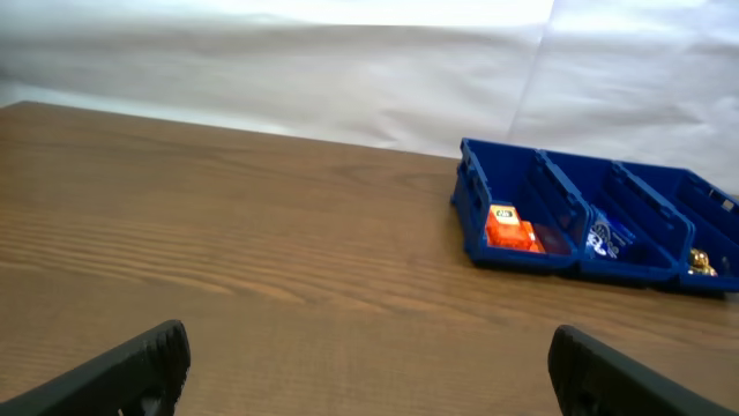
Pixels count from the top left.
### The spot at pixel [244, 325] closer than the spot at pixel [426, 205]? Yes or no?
Yes

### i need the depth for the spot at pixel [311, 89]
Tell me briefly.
Roughly 56.6 centimeters.

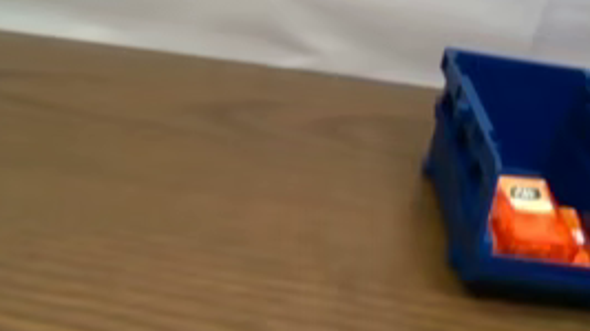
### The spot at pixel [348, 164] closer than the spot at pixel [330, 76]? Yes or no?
Yes

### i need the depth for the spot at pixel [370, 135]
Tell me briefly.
Roughly 54.1 centimeters.

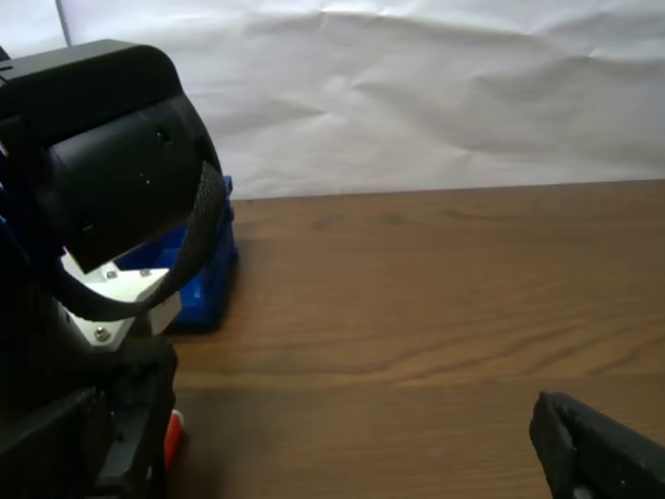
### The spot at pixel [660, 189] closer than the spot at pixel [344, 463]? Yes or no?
No

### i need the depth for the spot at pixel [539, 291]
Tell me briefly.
Roughly 41.5 centimeters.

